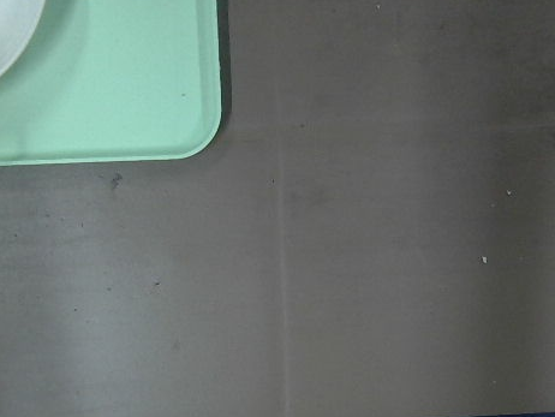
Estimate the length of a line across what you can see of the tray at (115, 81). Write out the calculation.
Physical size ≈ 9.1 cm
Edge pixels: (38, 28), (43, 163)
Apparent size = √((43 − 38)² + (163 − 28)²) = 135 px
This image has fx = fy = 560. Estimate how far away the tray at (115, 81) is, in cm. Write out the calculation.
Distance = focal length × physical size / apparent size = 560 × 9.1 / 135 = 37.7 cm
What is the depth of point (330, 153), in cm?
40.8
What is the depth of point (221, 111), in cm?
40.0
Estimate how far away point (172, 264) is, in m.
0.42
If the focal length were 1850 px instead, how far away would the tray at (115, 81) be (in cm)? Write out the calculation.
Distance = focal length × physical size / apparent size = 1850 × 9.1 / 135 = 124.7 cm
